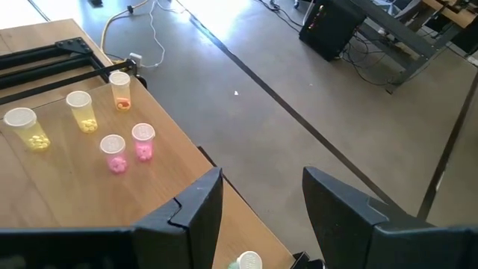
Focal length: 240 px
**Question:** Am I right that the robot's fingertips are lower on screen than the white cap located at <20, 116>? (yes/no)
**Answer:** Yes

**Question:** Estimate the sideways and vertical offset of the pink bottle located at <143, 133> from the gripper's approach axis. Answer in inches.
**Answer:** Left by 5.4 inches / down by 2.0 inches

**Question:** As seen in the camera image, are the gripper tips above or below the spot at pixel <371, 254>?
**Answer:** Above

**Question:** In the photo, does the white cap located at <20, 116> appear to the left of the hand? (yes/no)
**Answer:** Yes

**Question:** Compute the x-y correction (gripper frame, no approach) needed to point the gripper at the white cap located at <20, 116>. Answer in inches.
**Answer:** Left by 10.4 inches / down by 0.8 inches

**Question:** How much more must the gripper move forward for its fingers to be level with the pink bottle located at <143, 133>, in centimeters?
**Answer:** 19.0 centimeters

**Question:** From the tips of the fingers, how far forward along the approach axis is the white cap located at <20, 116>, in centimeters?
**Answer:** 16.4 centimeters

